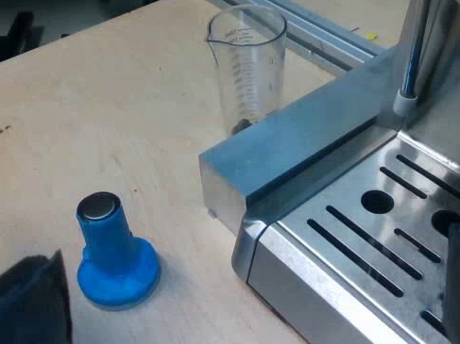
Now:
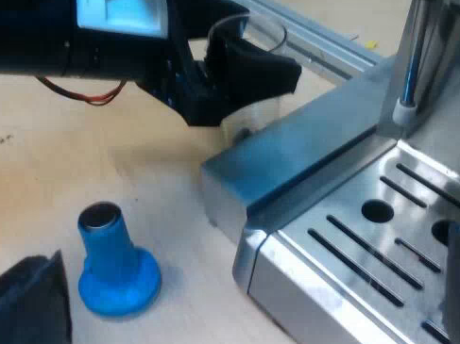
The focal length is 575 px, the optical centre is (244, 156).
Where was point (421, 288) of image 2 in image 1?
[421, 278]
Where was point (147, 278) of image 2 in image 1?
[146, 268]
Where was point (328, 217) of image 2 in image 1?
[327, 207]
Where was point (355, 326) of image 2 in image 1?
[354, 316]
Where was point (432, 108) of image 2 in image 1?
[432, 99]
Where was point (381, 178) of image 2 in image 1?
[381, 169]
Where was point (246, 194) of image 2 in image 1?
[245, 185]
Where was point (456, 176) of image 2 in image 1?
[456, 167]
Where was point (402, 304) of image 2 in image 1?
[402, 294]
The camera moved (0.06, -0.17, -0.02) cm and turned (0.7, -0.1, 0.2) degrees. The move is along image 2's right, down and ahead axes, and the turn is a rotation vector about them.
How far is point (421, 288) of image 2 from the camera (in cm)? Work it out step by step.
Same point in image 1: (421, 278)
Lens distortion: small
Without the rotation = (421, 278) rotated by (-0.7, 0.1, -0.2) degrees = (423, 285)
Parallax in y = 285 − 288 = -3 px, too small to triangulate
Estimated depth ≈ 29.9 cm
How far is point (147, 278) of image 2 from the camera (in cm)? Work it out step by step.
Same point in image 1: (146, 268)
Lens distortion: small
Without the rotation = (146, 268) rotated by (-0.7, 0.1, -0.2) degrees = (147, 276)
Parallax in y = 276 − 278 = -2 px, too small to triangulate
Estimated depth ≈ 36.1 cm
